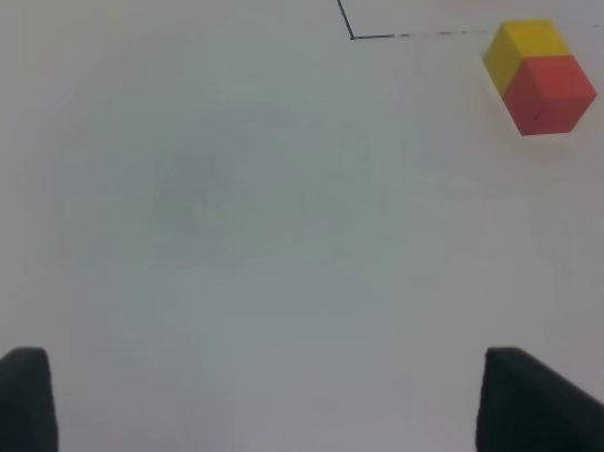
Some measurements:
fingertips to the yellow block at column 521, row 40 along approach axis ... 39.5 cm
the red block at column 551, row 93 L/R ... Right
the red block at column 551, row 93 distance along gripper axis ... 35.0 cm
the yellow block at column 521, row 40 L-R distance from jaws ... 19.1 cm right
